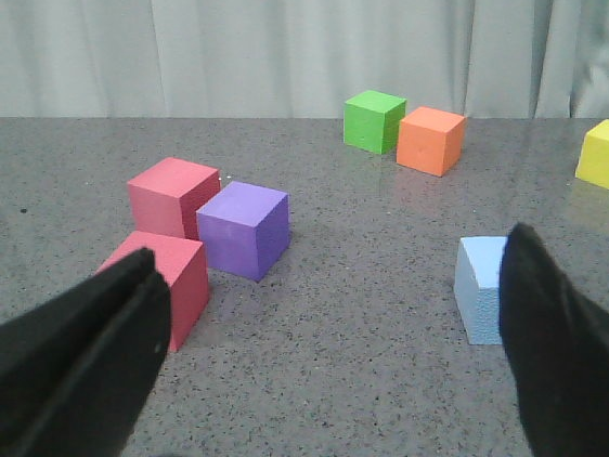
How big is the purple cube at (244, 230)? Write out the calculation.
Real size ≈ 9.0 cm
Opposite edges: (197, 220), (288, 240)
Size in pixels = √((288 - 197)² + (240 - 220)²) = 93 px
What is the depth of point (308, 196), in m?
0.604
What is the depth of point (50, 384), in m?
0.069
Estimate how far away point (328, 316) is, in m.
0.442
